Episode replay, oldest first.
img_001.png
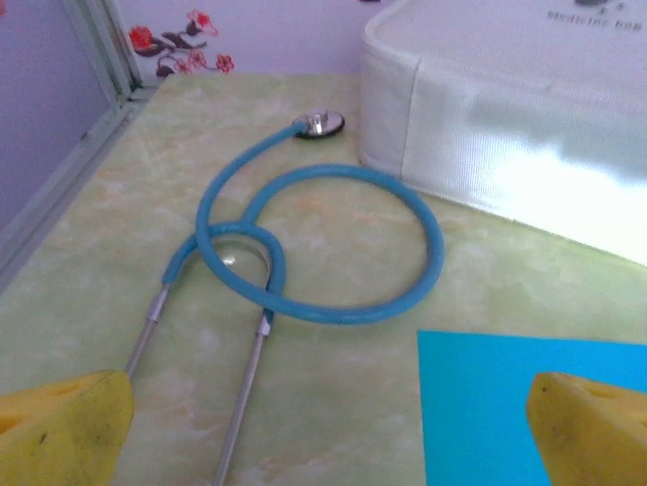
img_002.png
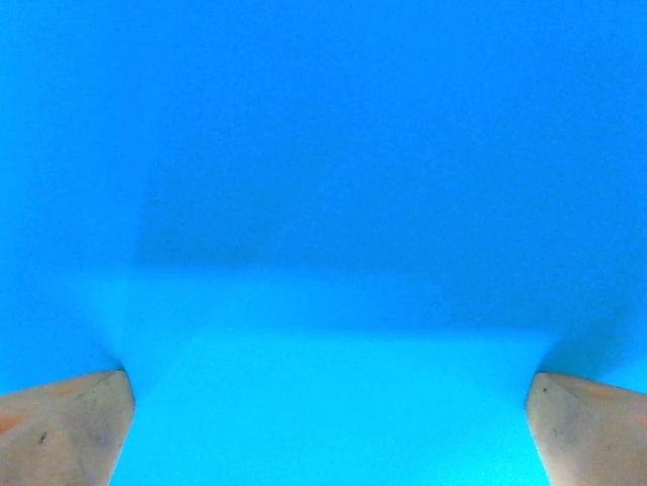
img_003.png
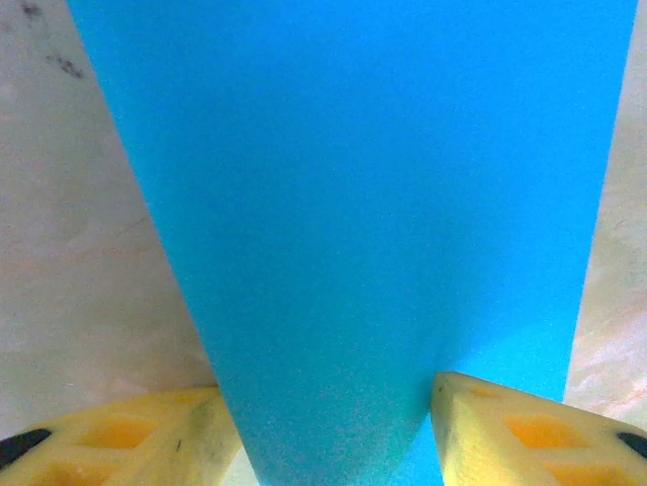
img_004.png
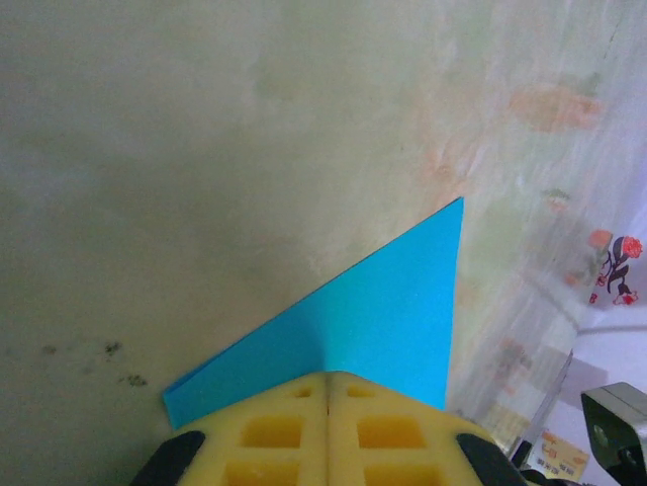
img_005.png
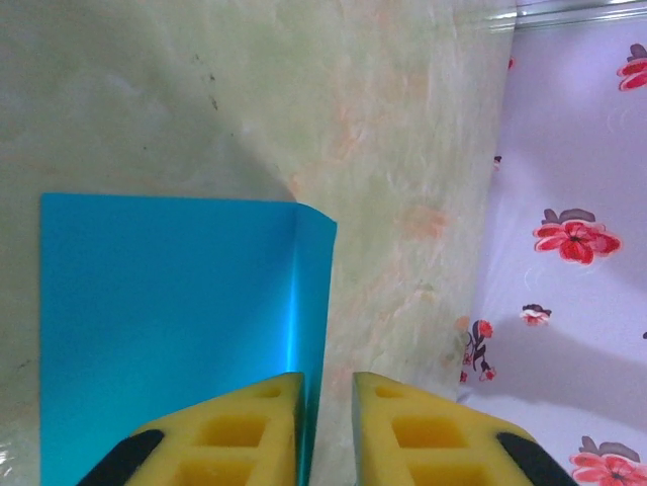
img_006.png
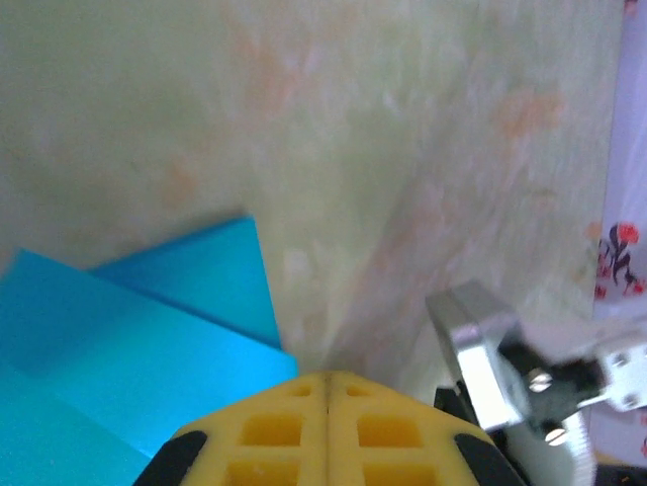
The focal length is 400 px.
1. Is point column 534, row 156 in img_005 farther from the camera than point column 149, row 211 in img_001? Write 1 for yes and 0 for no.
1
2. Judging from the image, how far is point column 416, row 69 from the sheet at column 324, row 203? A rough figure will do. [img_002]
0.03 meters
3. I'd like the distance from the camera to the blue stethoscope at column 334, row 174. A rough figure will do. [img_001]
0.30 meters
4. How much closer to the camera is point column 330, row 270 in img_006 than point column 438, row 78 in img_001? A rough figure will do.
0.05 meters
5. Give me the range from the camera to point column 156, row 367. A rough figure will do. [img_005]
0.11 meters
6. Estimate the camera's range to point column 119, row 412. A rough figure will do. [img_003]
0.07 meters
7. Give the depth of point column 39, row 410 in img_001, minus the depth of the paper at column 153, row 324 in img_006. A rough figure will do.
-0.04 meters
